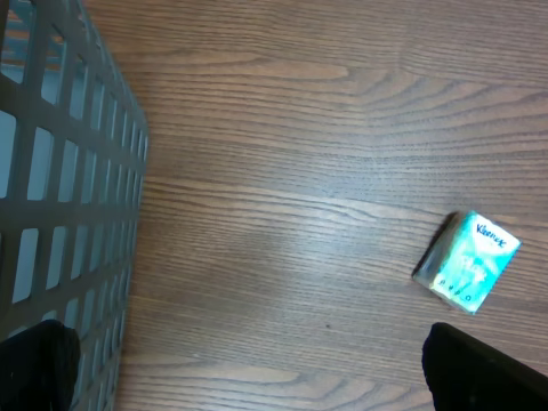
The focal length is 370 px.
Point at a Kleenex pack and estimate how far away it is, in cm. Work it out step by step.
Position in the image: (468, 257)
Edge pixels: (442, 297), (491, 223)
Size in pixels = √((491 − 442)² + (297 − 223)²) = 89 px
Actual size ≈ 7.5 cm
Depth = focal length × actual size / size in pixels = 370 × 7.5 / 89 = 31.2 cm
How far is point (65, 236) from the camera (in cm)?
15.6
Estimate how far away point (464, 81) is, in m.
0.34
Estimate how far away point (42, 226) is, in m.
0.13
